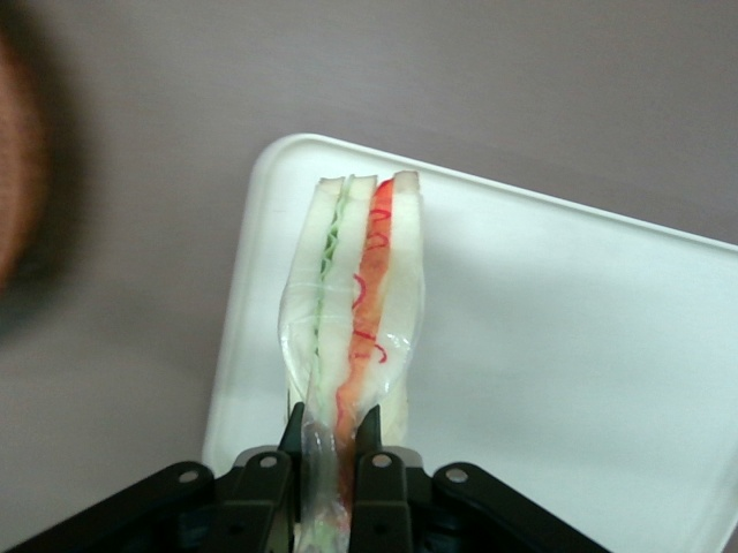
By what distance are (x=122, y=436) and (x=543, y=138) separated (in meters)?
0.362

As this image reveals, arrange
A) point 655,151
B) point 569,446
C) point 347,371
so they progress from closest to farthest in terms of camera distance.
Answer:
point 347,371 < point 655,151 < point 569,446

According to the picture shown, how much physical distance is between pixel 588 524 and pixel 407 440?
0.152 m

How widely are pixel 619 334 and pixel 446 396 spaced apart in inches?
4.82

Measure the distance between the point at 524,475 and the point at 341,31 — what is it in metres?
0.322

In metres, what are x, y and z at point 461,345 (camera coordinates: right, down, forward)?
(0.061, 0.042, 0.303)

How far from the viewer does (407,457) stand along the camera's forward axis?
127 mm

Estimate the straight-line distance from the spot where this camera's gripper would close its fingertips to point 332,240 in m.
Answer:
0.076

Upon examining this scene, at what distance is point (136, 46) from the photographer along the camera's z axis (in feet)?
0.886

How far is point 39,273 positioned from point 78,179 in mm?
74

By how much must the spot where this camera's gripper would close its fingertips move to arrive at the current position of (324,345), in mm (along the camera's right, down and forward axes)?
(-5, -29, 1)

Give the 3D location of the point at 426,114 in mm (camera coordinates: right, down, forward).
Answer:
(33, -102, 271)

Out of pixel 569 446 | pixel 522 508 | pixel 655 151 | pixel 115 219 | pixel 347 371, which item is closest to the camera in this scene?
pixel 522 508

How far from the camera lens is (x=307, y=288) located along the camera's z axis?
0.179m

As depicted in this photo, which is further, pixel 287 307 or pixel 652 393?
pixel 652 393

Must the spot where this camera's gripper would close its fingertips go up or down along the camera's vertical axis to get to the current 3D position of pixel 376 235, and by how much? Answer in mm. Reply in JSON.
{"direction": "up", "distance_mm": 72}

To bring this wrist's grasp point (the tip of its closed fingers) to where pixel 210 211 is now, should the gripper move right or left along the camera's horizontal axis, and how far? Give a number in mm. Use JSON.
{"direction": "left", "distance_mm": 94}

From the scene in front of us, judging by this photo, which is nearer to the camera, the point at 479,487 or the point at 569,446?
the point at 479,487

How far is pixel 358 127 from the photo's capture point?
0.903ft

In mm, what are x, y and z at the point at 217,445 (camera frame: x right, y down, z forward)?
(-114, 120, 328)

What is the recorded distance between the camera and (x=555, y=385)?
30.6 centimetres

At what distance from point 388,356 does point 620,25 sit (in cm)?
23.9

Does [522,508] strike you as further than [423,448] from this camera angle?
No

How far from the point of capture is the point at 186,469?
11.0 cm

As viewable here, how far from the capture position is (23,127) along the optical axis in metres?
0.245

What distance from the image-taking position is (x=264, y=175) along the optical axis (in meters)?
0.283

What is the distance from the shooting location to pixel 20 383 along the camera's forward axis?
32.9 centimetres
